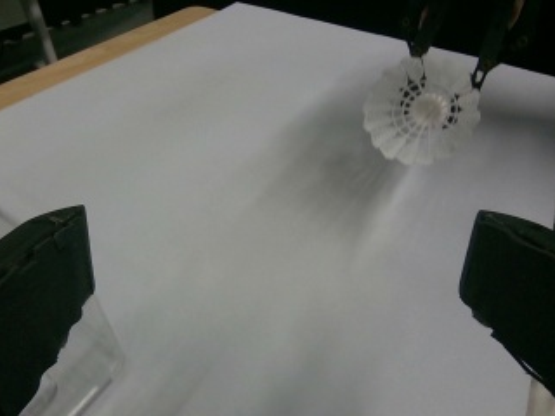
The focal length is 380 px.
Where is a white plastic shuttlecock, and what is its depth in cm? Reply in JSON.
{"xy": [420, 108], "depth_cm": 25.0}
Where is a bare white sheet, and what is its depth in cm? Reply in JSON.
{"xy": [280, 243], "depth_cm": 27.8}
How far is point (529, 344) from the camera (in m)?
0.071
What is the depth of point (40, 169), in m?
0.331
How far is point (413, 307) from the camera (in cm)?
24.5
